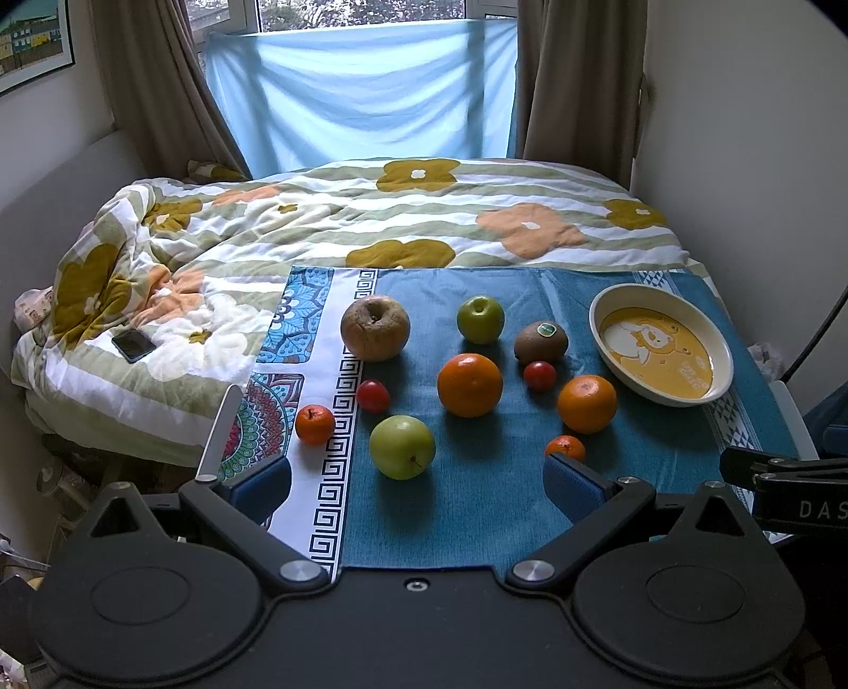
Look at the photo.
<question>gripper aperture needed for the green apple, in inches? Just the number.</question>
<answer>2.2</answer>
